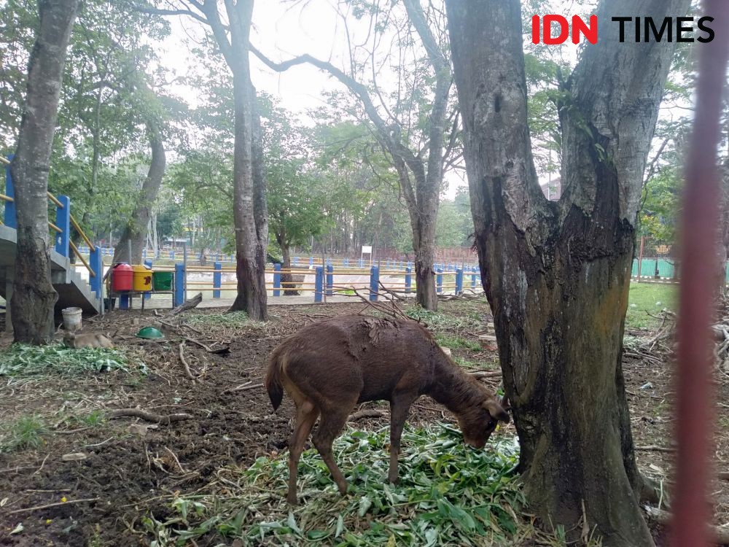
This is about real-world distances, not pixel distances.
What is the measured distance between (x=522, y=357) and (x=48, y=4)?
7.18m

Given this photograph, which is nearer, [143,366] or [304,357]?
[304,357]

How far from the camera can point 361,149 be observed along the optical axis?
1363 centimetres

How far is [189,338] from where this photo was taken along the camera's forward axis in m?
7.36

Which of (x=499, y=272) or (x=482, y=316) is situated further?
(x=482, y=316)

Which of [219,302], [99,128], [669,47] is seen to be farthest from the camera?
[219,302]

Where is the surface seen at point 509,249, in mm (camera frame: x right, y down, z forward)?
(802, -131, 2578)

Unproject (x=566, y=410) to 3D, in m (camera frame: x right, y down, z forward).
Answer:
(1.07, 0.73, 2.48)

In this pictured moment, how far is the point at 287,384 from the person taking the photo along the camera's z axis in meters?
2.94

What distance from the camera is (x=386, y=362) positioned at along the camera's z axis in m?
3.04

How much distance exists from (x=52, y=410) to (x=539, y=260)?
426cm

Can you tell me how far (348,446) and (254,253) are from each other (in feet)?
23.0

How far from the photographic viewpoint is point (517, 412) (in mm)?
2684

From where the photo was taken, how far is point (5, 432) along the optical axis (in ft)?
11.7

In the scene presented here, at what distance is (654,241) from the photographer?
60.5 inches

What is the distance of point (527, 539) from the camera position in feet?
7.83

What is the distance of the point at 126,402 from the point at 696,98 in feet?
16.7

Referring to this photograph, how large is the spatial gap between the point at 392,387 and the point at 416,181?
9174 mm

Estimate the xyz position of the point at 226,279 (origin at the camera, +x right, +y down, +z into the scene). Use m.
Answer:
(-7.70, 0.35, 25.94)

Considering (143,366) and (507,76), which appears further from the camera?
(143,366)

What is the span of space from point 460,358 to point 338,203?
14253mm

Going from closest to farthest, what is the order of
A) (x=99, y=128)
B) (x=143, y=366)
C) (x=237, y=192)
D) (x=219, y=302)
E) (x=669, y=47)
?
(x=669, y=47), (x=143, y=366), (x=237, y=192), (x=99, y=128), (x=219, y=302)

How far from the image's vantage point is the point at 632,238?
7.98ft
